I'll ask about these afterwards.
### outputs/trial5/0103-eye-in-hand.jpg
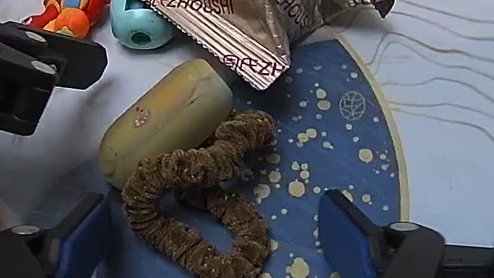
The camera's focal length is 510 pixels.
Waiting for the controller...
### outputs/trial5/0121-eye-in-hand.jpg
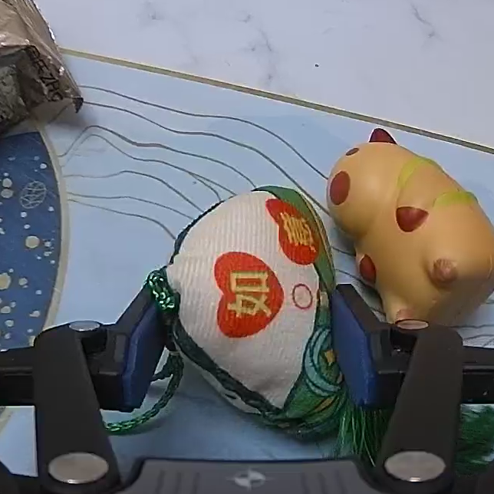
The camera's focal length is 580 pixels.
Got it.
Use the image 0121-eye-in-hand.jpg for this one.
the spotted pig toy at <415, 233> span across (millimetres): 47
